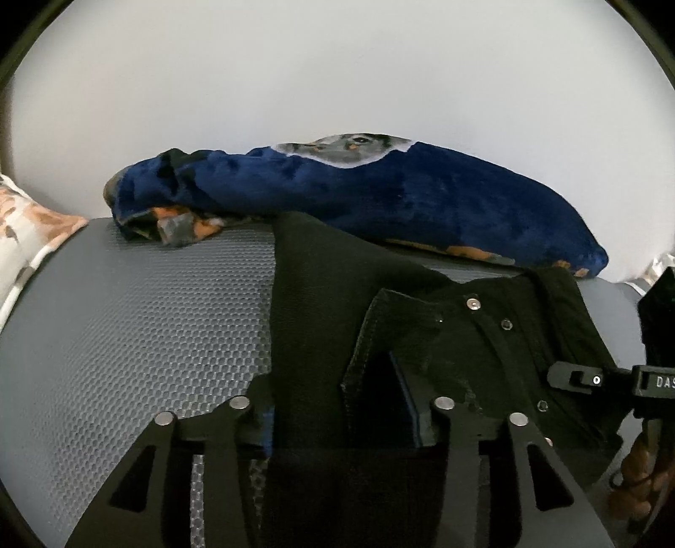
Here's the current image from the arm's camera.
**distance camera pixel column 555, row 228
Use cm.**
25.5 centimetres

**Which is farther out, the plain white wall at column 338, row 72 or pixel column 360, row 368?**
the plain white wall at column 338, row 72

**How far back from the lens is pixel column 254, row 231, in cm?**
26.2 centimetres

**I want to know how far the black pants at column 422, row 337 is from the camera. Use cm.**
14.5 centimetres

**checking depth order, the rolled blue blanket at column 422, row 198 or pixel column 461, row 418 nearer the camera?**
pixel column 461, row 418

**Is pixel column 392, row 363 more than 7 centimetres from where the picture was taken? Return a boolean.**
true

